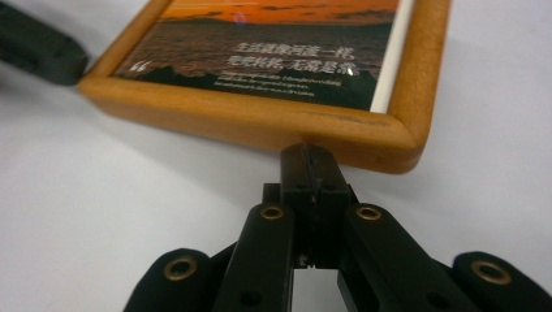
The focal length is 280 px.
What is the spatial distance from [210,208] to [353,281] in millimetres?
87

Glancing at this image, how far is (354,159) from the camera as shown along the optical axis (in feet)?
0.324

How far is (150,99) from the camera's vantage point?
5.25 inches

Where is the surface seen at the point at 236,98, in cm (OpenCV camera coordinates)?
(-1.7, -2.5, 12.4)

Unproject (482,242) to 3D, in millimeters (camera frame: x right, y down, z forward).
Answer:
(97, 41, 132)

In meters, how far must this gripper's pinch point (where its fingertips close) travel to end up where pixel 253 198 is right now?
0.039

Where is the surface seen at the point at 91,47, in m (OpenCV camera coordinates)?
(-0.126, -0.074, 0.192)

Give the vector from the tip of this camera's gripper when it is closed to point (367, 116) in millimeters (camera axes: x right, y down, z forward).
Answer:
(27, -22, -4)

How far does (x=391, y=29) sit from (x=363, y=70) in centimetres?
2.9

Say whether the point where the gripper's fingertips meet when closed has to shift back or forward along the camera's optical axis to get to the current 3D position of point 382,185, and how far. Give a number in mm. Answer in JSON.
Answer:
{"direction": "forward", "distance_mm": 33}

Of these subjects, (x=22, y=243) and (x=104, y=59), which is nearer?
(x=22, y=243)

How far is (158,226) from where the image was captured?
13.6 centimetres

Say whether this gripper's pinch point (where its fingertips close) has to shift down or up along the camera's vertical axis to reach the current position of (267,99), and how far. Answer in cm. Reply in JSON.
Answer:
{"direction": "up", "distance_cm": 3.1}

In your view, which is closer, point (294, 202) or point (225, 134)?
point (294, 202)

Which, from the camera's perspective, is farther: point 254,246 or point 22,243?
point 22,243

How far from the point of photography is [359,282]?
0.224 feet

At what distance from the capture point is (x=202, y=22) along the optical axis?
16.1cm

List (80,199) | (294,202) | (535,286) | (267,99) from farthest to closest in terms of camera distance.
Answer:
(80,199) > (267,99) > (294,202) > (535,286)

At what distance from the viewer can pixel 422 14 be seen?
0.126 metres

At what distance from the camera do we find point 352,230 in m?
0.067

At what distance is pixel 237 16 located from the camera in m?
0.158

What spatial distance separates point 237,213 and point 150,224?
1.67 inches

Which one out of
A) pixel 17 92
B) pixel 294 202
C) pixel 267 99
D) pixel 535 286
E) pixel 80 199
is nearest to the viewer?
pixel 535 286

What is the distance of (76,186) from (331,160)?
13.4cm

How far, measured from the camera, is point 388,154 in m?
0.109

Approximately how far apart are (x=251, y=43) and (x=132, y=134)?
0.280 feet

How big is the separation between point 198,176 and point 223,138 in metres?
0.027
